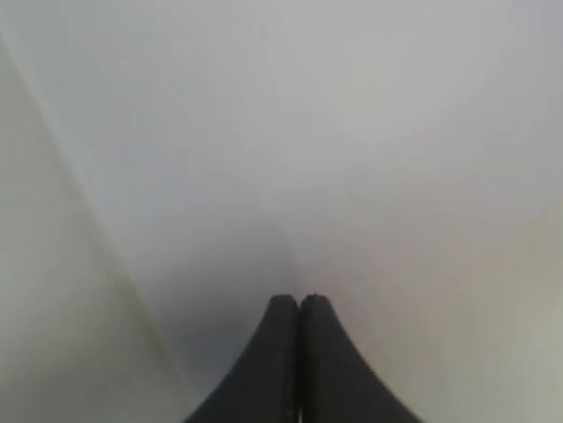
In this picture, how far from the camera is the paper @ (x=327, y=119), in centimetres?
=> 14.5 cm or so.
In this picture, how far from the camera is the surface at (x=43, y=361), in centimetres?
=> 10.5 cm or so.
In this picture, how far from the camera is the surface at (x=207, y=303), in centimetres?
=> 12.2 cm or so.
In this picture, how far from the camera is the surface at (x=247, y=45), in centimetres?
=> 13.7 cm or so.
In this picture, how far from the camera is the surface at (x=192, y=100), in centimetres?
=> 12.8 cm or so.
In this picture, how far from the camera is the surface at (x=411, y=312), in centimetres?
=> 14.6 cm or so.
